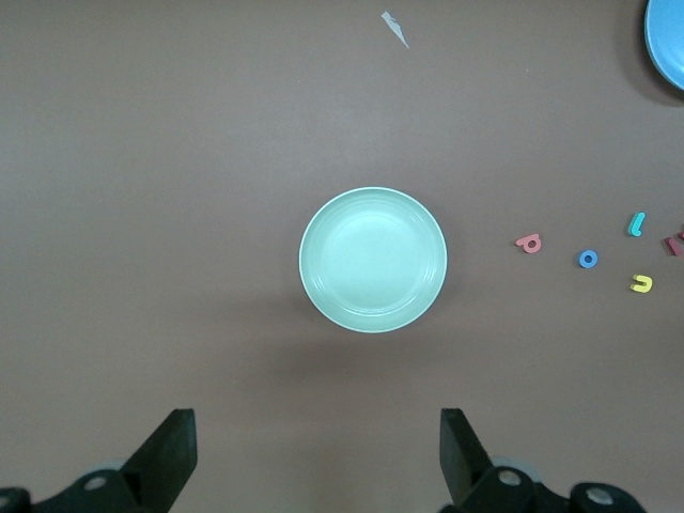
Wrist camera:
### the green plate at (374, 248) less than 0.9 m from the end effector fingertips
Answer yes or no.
Yes.

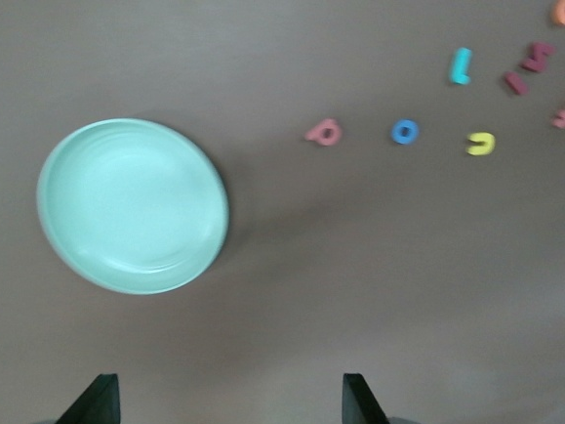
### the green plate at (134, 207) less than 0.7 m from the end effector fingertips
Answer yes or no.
Yes.

